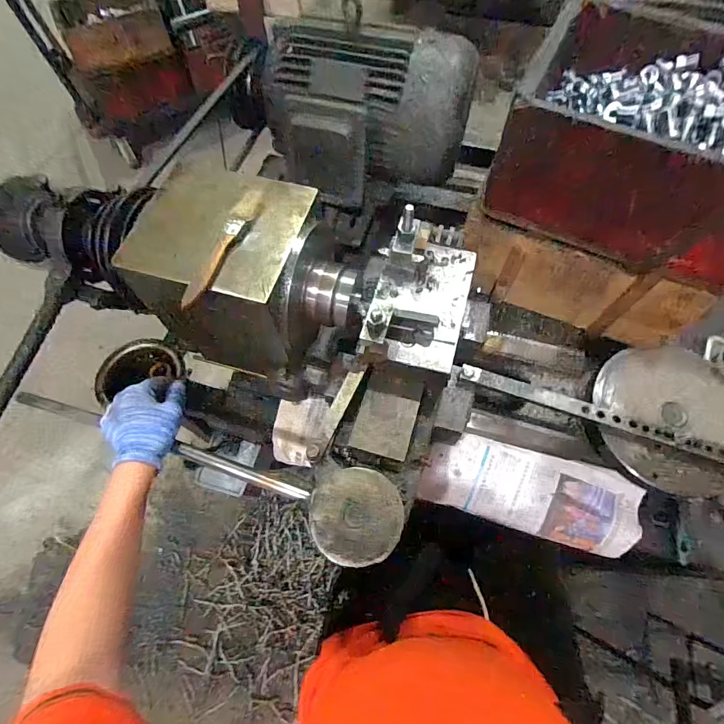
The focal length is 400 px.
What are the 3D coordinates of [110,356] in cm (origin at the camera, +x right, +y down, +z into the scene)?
(-39.6, -0.6, 62.7)

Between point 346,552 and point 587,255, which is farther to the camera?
point 587,255

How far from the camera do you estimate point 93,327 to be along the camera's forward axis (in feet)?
1.901

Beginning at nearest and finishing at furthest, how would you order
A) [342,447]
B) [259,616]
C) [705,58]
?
[342,447]
[705,58]
[259,616]

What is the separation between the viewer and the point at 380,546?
399 mm

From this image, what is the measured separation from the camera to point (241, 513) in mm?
1224

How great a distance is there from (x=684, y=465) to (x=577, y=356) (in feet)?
0.566

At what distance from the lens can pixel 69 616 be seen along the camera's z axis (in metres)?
0.346

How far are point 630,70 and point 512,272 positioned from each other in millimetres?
283

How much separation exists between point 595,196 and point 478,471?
38.9cm

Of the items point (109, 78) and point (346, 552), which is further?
point (109, 78)

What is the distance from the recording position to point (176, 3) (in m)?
1.710

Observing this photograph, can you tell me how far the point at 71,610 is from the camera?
0.349 metres

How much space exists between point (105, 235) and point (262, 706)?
3.883ft

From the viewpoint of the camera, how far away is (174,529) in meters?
1.225

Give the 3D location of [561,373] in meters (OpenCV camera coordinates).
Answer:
(0.272, 0.018, 0.547)

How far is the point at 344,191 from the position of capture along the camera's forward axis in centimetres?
61.7

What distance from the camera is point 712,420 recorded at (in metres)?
0.479

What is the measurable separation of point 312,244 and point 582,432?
494mm

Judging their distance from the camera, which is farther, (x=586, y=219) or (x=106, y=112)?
(x=106, y=112)

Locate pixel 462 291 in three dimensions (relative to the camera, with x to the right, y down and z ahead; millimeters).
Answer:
(125, -85, 505)

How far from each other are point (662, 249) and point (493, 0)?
2.787 ft

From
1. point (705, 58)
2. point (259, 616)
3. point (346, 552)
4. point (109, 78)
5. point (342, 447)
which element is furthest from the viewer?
point (109, 78)
